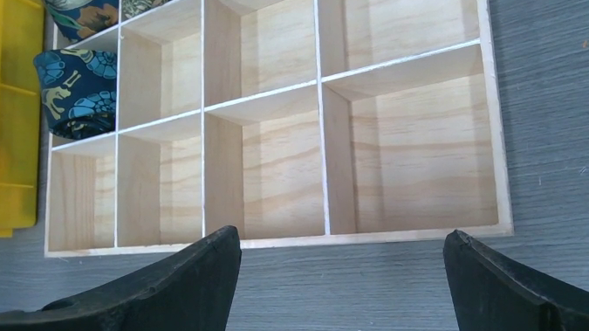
**How far forward until the jaws are level with the fabric at (77, 72)? Roughly is fine. Reply in plain English.**
The axial distance from the jaws to the fabric at (77, 72) is 24 centimeters.

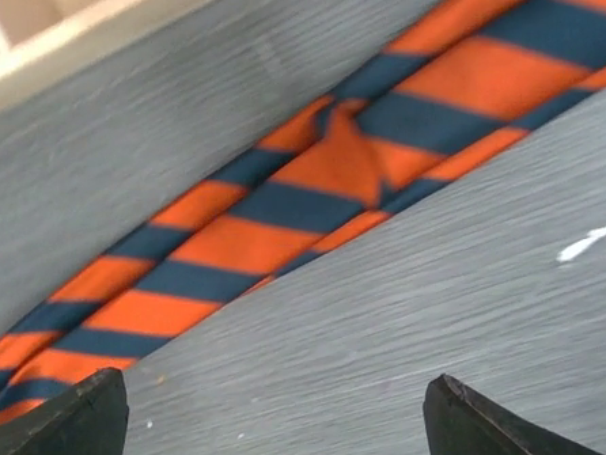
**How far forward until the jaws are level with the orange-and-navy striped fabric necktie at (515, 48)? Roughly is fine. Reply in plain English.**
The axial distance from the jaws to the orange-and-navy striped fabric necktie is 12 centimeters.

